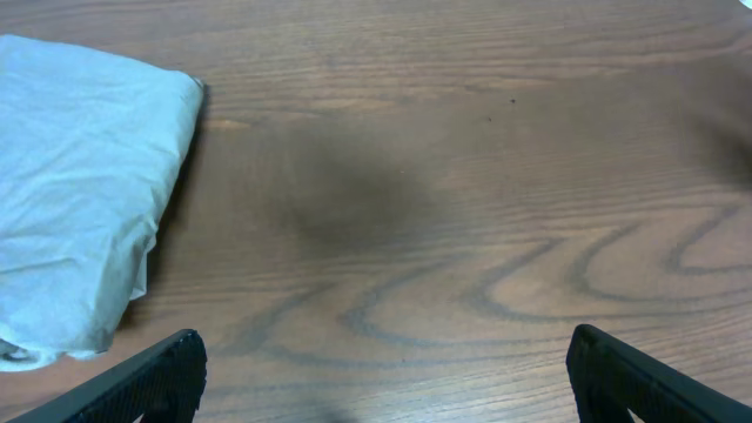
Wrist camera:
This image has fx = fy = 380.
fingertip distance (the white cloth @ (x=98, y=109)) = 0.370 m
